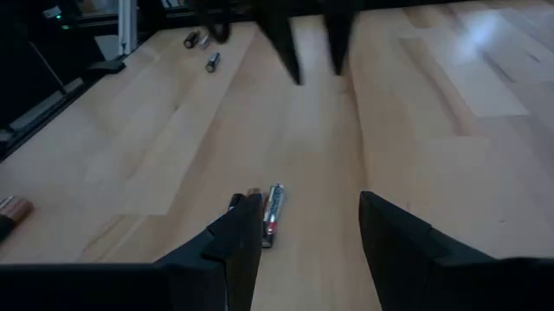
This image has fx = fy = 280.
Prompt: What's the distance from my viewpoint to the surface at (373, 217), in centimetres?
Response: 8.8 cm.

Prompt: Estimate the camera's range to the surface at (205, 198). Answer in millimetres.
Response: 199 mm.

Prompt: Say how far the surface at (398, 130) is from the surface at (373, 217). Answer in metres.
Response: 0.161 m.

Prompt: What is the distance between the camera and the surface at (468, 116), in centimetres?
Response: 23.1 cm.

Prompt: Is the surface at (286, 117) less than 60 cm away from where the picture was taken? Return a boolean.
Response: True

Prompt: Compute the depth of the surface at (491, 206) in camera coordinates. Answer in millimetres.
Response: 167 mm.

